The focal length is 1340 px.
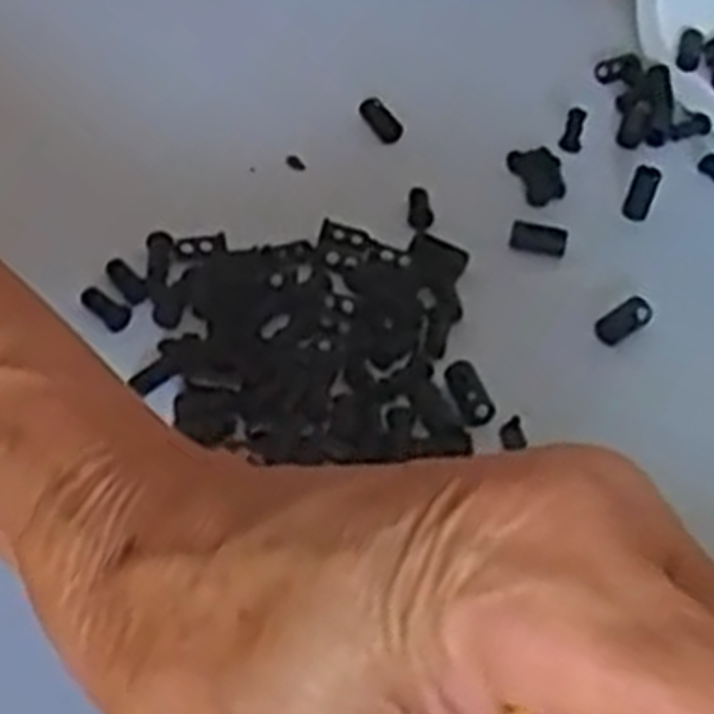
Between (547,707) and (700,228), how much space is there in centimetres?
32.0

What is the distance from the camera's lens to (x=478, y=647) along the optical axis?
0.568ft

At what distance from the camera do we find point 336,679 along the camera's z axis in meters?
0.177

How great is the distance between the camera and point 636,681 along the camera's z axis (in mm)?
161

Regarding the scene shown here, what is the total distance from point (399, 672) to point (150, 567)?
0.139ft

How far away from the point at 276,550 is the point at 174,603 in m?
0.019

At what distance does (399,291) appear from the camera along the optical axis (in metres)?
0.412

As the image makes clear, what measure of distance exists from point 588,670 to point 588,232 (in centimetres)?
30.4

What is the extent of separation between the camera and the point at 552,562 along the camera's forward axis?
168 millimetres

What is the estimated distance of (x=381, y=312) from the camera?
0.404 m

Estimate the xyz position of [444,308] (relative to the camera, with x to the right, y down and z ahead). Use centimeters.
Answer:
(2.6, -1.5, 40.5)

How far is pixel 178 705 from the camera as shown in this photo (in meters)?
0.189

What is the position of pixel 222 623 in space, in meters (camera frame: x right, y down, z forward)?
(-0.018, 0.036, 0.187)

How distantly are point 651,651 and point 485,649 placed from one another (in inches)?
0.83

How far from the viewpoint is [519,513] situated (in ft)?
0.564

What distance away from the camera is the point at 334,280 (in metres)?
0.411

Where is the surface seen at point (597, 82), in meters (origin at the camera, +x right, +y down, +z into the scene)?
(0.095, -0.109, 0.528)
